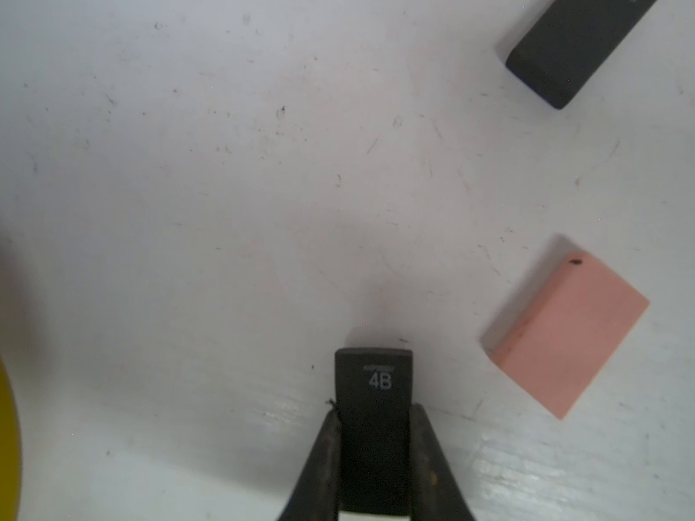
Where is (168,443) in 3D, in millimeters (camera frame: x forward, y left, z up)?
(116, 66, -64)

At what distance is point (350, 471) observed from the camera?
9.0 centimetres

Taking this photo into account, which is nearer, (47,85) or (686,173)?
(686,173)

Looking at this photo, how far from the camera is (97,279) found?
0.12m

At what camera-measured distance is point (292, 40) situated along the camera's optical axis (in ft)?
0.37

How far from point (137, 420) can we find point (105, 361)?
2.5 cm

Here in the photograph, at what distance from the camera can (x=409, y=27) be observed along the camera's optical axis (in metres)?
0.10

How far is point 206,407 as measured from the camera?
0.11m

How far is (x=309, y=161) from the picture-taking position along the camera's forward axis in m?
0.11

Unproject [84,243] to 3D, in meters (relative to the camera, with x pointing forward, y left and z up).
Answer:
(0.123, 0.103, 0.006)

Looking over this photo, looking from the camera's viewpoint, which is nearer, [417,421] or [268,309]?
[417,421]

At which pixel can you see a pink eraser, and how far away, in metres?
(567, 338), 0.085 metres

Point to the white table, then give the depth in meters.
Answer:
[224,181], 0.115 meters

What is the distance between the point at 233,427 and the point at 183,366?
0.094ft

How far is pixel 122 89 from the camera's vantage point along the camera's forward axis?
0.12 meters

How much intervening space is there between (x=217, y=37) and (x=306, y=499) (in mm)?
145

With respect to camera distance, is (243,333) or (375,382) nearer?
(375,382)

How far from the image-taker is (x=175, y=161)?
0.387 feet

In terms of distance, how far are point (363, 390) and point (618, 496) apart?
0.09 meters
